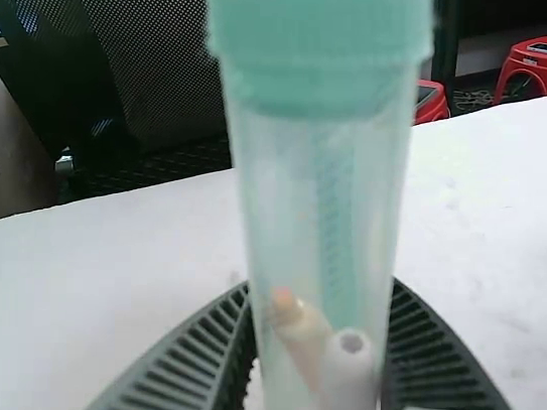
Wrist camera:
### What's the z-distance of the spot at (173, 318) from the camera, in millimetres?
approx. 303 millimetres

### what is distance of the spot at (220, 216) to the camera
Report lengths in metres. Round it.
approx. 0.39 metres

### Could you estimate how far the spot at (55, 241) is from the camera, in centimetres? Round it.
approx. 41 centimetres

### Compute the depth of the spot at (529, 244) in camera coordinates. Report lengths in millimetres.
approx. 340 millimetres

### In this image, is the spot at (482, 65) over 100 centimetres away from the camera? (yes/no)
yes

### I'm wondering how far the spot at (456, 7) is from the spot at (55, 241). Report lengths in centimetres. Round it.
approx. 193 centimetres

